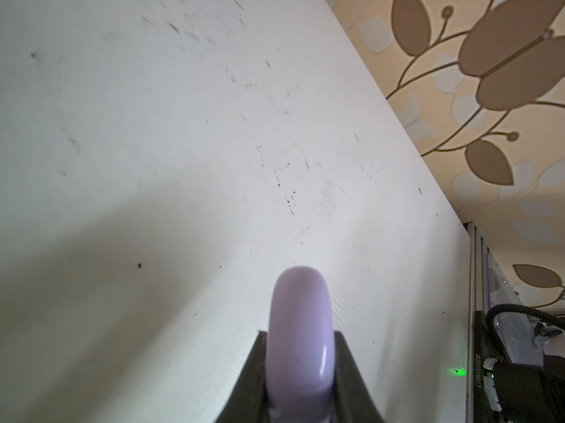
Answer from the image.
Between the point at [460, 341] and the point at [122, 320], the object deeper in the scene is the point at [460, 341].
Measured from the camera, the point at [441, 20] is 377 mm away.
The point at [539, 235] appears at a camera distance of 447 mm.
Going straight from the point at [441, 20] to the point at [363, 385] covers 526 mm.
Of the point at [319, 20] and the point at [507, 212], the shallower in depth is the point at [319, 20].
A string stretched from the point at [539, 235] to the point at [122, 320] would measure 691 mm.
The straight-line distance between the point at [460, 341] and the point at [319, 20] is 487 mm.
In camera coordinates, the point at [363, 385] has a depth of 67 mm.
